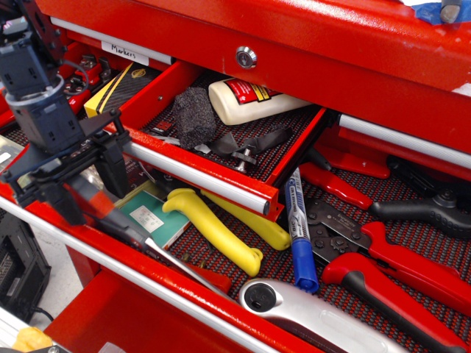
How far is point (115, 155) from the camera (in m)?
0.35
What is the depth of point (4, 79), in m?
0.29
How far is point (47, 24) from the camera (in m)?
0.30
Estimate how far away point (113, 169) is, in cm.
35.8
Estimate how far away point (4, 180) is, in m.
0.31
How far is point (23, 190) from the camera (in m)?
0.33
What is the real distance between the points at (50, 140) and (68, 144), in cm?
1.4
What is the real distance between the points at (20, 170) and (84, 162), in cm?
4.8
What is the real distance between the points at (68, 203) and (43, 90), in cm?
8.6
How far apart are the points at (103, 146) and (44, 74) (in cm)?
7.3
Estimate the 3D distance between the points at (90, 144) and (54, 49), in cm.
8.5
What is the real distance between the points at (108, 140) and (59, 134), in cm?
4.2
